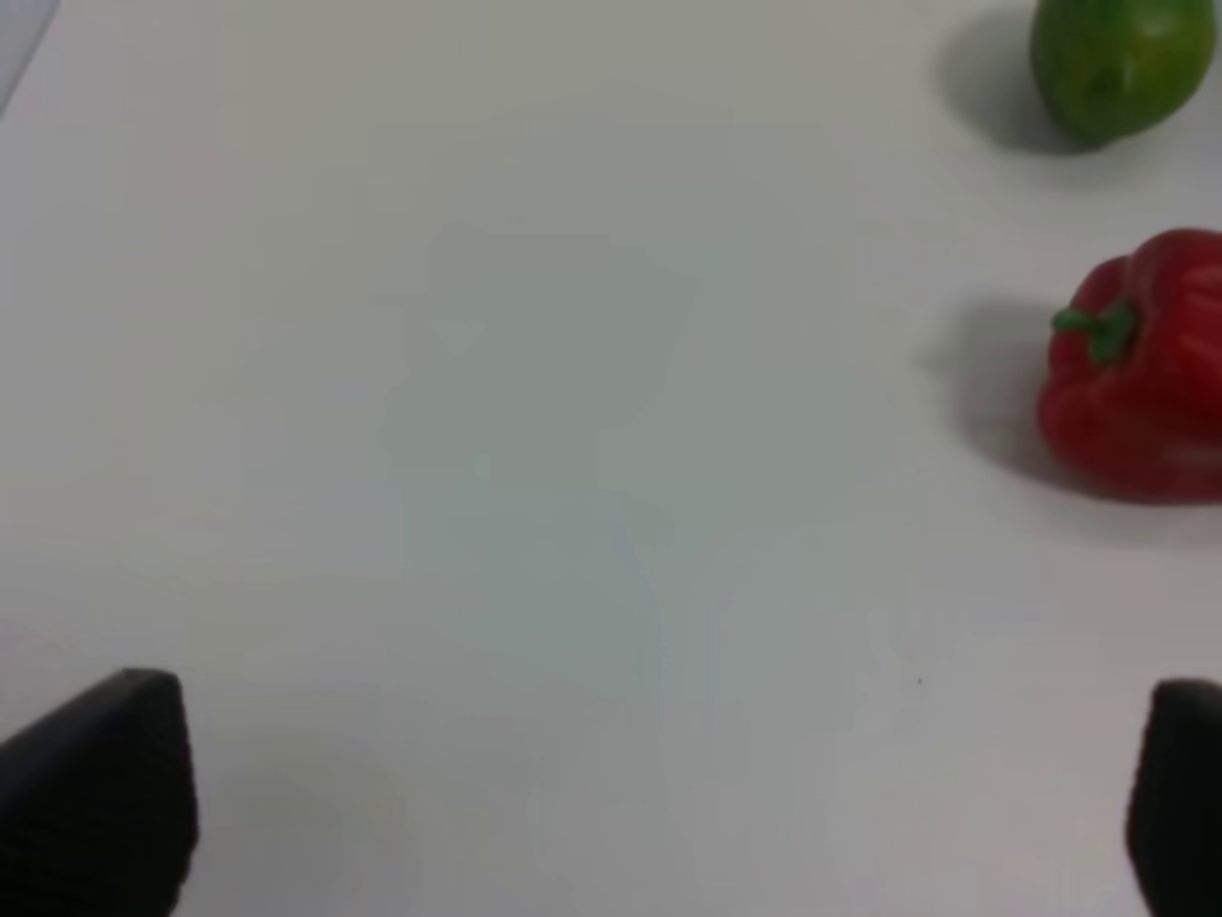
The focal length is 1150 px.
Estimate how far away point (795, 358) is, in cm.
44.2
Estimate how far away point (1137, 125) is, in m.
0.445
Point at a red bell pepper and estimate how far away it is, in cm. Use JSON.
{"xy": [1131, 402], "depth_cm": 37.2}
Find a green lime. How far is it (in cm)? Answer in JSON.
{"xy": [1117, 65], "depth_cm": 41.9}
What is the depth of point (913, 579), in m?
0.394
